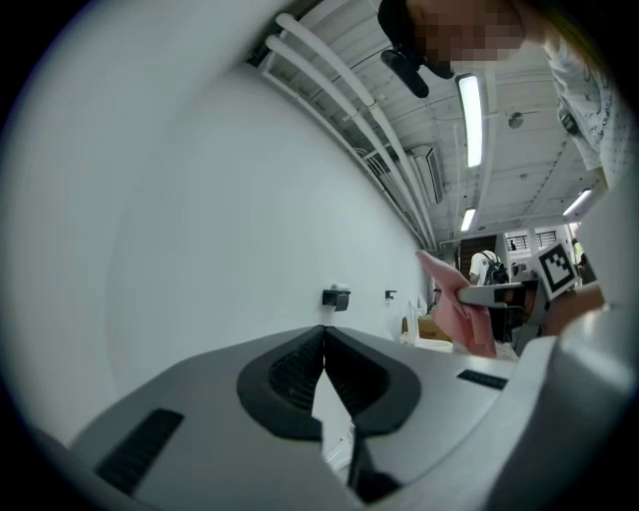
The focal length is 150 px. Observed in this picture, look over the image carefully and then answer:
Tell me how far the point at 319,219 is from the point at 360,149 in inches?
46.74

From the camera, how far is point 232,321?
566mm

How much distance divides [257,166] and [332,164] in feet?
2.606

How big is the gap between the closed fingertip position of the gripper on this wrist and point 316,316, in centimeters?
87.6

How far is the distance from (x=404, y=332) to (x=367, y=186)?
211.3 centimetres

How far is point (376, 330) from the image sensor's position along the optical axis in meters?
1.506

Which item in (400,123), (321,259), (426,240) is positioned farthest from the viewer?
(426,240)

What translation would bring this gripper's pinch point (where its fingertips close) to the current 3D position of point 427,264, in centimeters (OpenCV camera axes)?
(16.9, -3.6, 10.9)

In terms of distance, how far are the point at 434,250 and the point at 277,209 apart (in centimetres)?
629.0

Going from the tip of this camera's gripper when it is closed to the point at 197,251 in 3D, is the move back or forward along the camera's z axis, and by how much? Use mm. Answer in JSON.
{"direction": "forward", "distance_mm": 389}

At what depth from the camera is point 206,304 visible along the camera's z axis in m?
0.503

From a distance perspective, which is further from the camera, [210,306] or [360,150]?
[360,150]

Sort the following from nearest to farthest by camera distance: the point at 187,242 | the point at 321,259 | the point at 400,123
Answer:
the point at 187,242 < the point at 321,259 < the point at 400,123

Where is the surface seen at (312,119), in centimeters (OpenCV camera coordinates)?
(-8.4, -128.2, 113.9)

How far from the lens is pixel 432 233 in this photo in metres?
3.516

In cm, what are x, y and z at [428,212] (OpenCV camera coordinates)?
(262.8, -103.8, 314.4)

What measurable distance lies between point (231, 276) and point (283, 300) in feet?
0.967

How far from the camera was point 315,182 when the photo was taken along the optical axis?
3.471ft

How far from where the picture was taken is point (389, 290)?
179.2 cm

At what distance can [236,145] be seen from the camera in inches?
24.90

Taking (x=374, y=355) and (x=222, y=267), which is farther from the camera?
(x=222, y=267)

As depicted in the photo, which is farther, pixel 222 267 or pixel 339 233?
pixel 339 233

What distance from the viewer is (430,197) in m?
2.257

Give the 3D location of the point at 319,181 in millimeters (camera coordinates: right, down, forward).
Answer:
(-7, -571, 1100)

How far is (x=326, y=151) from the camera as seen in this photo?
1.228m

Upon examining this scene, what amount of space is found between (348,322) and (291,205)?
989 mm

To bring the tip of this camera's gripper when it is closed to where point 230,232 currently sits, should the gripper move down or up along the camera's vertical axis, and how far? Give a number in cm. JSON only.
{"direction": "up", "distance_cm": 15.4}
